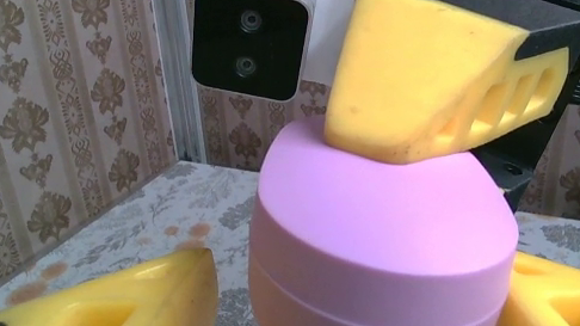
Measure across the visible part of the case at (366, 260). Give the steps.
Physical size: about 3.8 cm
Edges: (250, 239), (509, 287)
Size in the image = sqrt((509 - 250)^2 + (287 - 239)^2) = 263 px
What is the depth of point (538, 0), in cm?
10.6
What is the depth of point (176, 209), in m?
0.688
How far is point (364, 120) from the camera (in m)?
0.078
